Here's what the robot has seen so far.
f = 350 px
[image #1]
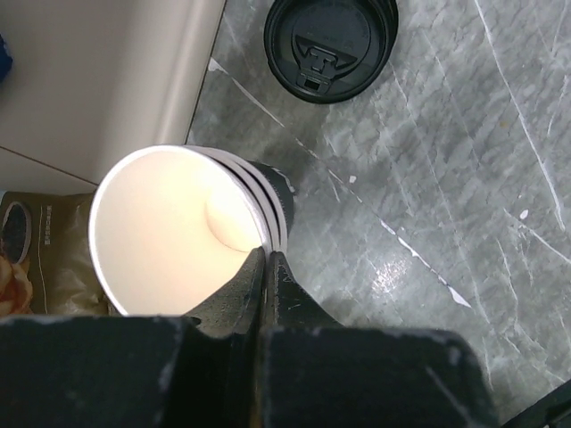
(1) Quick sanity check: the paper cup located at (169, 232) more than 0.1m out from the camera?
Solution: Yes.
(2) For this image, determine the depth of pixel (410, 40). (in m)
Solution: ~0.280m.
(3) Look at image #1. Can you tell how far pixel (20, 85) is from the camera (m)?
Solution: ~0.321m.
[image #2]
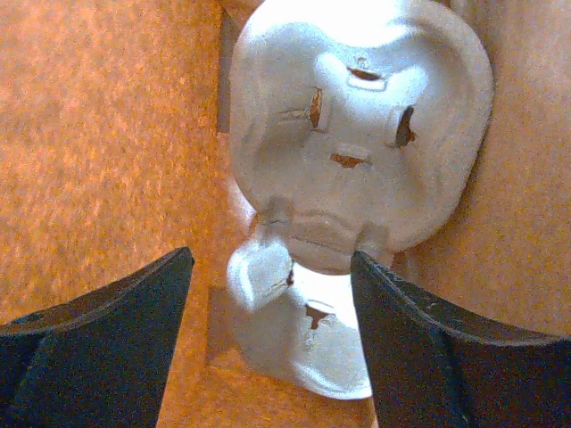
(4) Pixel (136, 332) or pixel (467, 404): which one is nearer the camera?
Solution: Pixel (467, 404).
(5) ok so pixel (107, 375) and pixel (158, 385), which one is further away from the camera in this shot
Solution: Pixel (158, 385).
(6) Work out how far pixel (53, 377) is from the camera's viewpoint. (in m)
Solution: ~0.062m.
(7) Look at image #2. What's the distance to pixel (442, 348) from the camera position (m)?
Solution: ~0.064m.
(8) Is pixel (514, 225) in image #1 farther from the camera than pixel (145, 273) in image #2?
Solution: Yes.
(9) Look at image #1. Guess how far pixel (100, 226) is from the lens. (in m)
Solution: ~0.157m.
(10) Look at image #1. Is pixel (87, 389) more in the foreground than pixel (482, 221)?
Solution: Yes.
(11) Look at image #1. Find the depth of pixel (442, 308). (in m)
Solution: ~0.308m.
